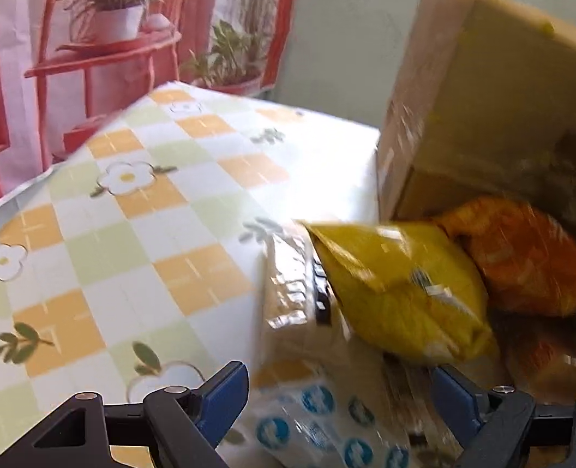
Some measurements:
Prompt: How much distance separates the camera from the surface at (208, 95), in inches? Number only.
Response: 18.9

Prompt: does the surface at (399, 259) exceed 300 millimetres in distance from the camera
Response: No.

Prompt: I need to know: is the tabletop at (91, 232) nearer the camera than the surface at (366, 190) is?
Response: Yes.

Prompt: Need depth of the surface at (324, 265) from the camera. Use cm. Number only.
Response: 20.2

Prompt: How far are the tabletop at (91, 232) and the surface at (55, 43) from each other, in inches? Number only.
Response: 24.8

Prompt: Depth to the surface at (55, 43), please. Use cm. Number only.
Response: 64.8

